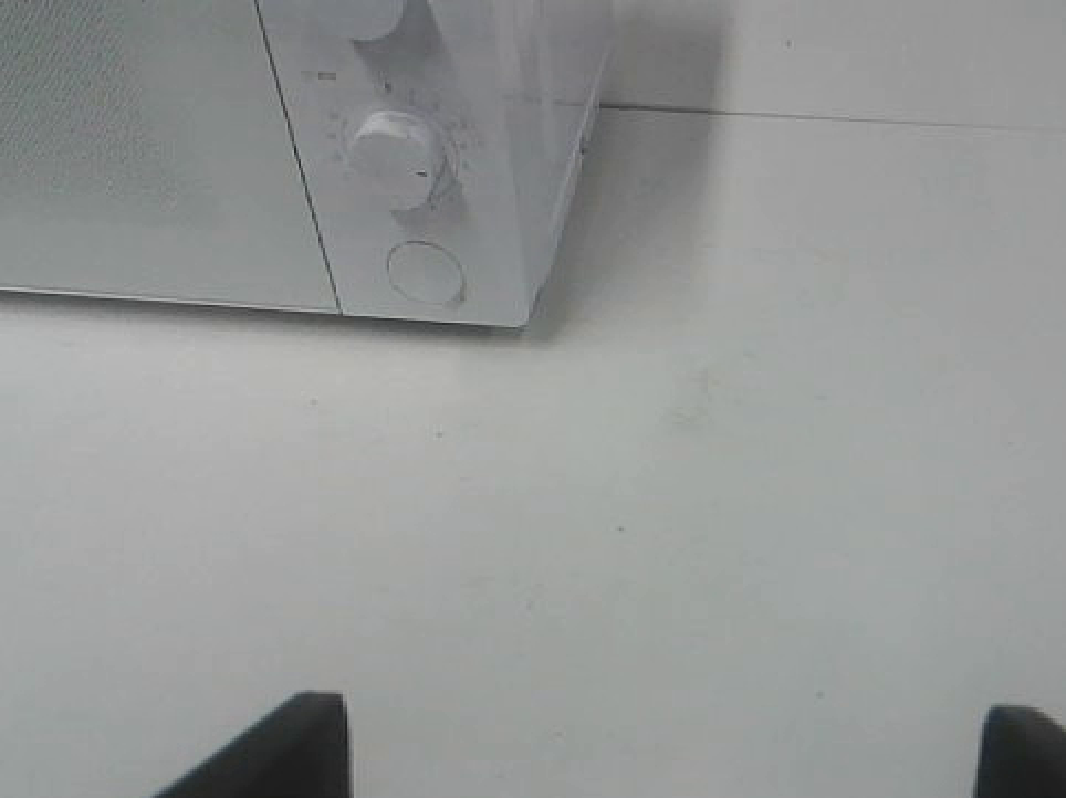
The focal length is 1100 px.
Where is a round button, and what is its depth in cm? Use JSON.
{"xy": [423, 270], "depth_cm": 51.1}
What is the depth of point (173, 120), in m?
0.468
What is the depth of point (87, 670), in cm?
41.3
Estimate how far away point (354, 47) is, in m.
0.435
